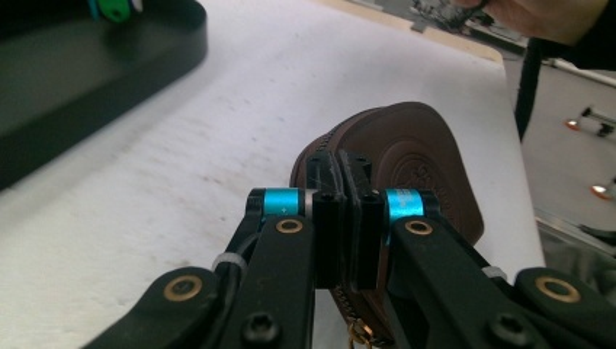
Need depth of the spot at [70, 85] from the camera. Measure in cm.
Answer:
approximately 22.7 cm
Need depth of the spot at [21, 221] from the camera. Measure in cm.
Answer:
approximately 15.2 cm
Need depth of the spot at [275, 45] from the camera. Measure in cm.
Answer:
approximately 32.7 cm
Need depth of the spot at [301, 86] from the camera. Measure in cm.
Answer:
approximately 28.0 cm
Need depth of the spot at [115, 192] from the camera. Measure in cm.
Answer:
approximately 17.2 cm
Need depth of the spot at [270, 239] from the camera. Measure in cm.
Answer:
approximately 6.9 cm
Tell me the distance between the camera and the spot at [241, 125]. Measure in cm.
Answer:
approximately 23.0 cm
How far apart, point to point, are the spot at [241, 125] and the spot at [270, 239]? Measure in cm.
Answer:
approximately 17.2 cm
